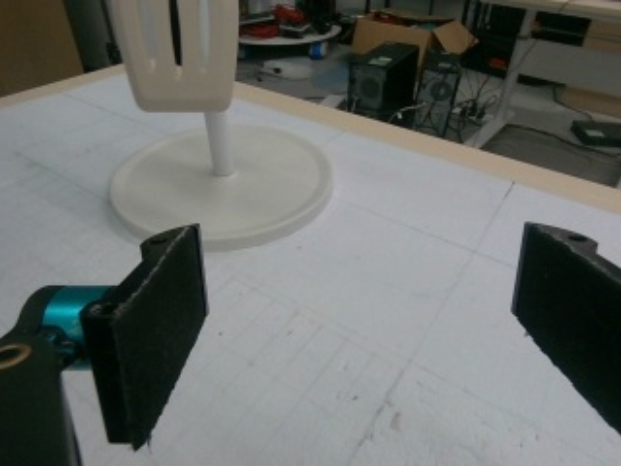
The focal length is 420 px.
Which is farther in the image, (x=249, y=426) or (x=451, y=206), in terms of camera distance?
(x=451, y=206)

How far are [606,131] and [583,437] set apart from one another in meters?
2.21

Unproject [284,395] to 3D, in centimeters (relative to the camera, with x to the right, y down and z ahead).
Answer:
(-1.5, 9.1, 23.7)

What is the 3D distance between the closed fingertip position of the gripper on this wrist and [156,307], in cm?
5.2

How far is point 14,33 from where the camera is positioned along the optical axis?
158.5cm

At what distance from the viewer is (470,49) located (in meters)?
2.69

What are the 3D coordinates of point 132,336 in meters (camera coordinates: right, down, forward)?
(-0.029, 0.017, 0.069)

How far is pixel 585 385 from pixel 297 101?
1.807 feet

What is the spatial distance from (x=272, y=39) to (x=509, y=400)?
3.00 m

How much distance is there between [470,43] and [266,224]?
8.990 feet

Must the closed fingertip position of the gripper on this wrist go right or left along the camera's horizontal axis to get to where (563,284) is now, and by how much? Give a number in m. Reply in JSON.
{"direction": "right", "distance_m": 0.040}

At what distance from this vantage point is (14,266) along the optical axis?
31.8 cm

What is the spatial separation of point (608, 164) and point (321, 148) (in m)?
1.82

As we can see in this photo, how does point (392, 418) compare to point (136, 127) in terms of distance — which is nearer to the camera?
point (392, 418)

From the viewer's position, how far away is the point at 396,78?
1770 mm

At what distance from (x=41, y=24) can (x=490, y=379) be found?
203.2 cm

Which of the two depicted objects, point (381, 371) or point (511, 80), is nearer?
point (381, 371)

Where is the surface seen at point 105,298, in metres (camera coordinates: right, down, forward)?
(-0.034, 0.011, 0.070)

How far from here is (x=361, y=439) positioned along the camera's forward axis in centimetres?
21.8

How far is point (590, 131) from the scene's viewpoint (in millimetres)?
1949

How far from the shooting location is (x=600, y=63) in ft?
5.29

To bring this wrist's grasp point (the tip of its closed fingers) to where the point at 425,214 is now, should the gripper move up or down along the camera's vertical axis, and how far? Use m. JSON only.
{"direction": "up", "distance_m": 0.023}

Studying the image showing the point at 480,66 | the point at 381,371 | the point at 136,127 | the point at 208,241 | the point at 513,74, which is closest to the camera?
the point at 381,371

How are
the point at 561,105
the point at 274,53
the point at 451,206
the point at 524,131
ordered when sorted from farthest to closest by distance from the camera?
1. the point at 274,53
2. the point at 561,105
3. the point at 524,131
4. the point at 451,206

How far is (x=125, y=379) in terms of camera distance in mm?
67

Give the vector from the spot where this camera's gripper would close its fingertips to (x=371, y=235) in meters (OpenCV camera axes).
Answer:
(0.041, -0.004, 0.238)

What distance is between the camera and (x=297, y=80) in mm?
2603
